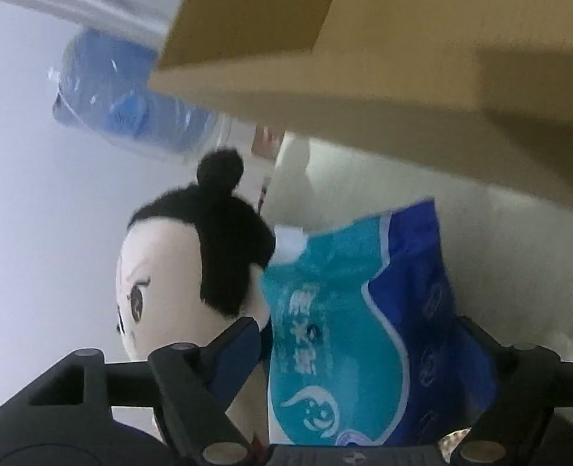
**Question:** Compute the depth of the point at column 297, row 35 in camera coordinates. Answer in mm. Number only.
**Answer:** 275

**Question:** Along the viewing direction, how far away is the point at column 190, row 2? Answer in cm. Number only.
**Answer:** 24.0

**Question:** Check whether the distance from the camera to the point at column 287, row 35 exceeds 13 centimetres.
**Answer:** Yep

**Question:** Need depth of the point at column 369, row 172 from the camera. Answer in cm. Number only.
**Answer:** 23.5

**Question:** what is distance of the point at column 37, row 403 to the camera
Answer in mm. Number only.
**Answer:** 71

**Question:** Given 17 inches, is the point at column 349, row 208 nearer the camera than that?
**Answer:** Yep

